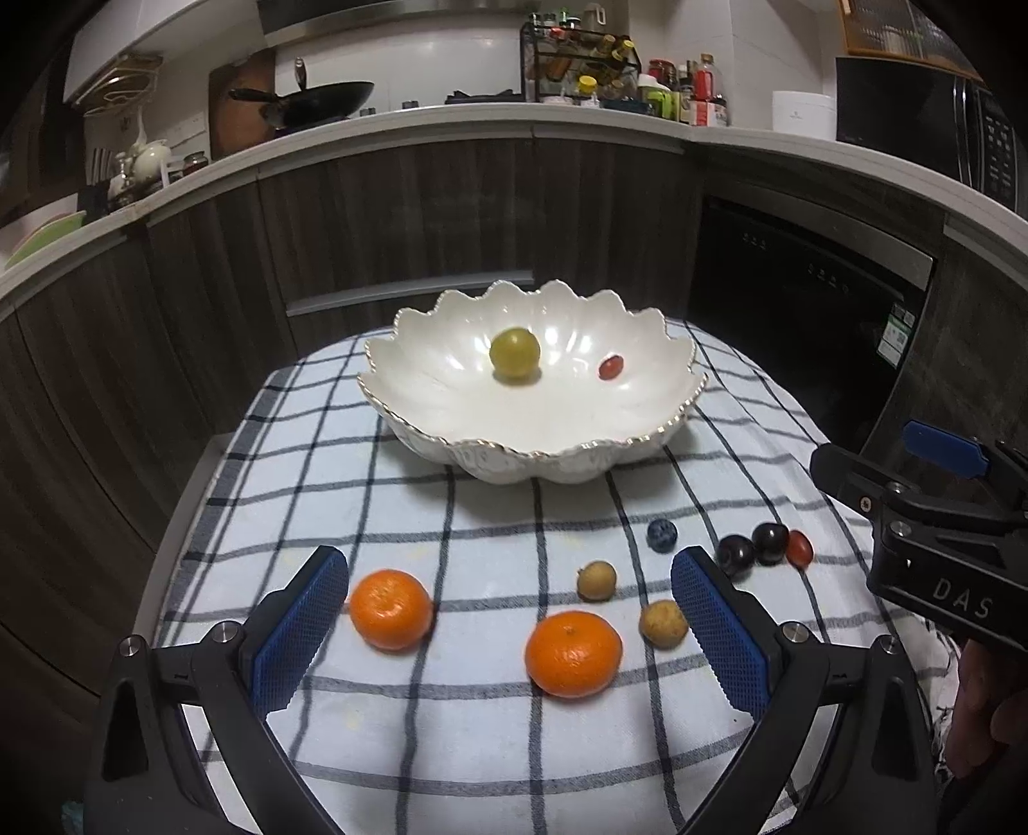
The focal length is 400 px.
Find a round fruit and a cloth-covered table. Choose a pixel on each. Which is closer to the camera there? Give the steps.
Round fruit: at (514, 351), depth ~ 36.4 cm
Cloth-covered table: at (308, 476), depth ~ 29.2 cm
Compare the depths: 29.2 < 36.4
Answer: cloth-covered table
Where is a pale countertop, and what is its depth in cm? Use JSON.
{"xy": [449, 126], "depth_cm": 59.9}
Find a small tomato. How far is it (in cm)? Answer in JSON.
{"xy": [610, 366], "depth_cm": 37.5}
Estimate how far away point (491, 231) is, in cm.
76.7
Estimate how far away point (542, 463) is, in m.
0.23
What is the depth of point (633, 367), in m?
0.37
